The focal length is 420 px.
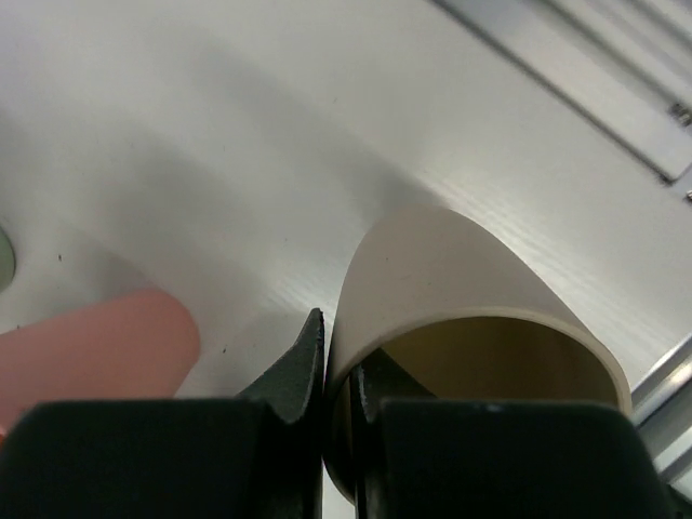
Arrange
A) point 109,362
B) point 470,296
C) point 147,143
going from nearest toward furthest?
point 470,296, point 109,362, point 147,143

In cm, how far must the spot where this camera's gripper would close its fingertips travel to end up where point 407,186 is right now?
9.7

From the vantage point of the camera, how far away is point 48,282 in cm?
25.1

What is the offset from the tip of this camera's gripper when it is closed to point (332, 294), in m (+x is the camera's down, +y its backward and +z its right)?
(-0.002, -0.086, -0.005)

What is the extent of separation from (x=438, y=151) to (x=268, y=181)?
89mm

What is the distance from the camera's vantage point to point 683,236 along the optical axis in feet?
0.694

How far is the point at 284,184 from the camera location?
223mm

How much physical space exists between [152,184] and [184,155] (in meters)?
0.025

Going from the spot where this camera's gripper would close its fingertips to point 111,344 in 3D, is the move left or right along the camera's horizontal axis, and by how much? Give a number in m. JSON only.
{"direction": "left", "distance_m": 0.096}

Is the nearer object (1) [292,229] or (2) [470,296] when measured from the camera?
(2) [470,296]

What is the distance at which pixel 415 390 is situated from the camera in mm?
82

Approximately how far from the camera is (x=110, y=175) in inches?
9.10

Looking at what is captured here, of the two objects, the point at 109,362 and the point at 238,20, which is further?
the point at 238,20

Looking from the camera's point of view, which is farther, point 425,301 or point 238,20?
point 238,20

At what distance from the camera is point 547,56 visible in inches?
7.88

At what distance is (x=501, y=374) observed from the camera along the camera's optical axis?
156mm

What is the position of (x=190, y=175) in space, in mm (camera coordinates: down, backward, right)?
(-46, -227, -82)

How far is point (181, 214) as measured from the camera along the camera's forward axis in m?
0.233

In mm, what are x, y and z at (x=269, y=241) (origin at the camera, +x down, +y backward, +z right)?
(-10, -231, -41)

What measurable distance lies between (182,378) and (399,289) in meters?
0.159

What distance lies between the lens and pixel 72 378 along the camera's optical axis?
148mm

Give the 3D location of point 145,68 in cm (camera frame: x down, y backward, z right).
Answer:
(-9.9, -21.6, -10.2)

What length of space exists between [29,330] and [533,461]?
0.191 m

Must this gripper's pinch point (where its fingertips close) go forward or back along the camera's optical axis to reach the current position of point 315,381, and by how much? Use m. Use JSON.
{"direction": "back", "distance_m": 0.062}

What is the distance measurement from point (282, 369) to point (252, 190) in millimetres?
150

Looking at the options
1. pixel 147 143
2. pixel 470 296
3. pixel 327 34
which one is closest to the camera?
pixel 470 296

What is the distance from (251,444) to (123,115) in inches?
9.29
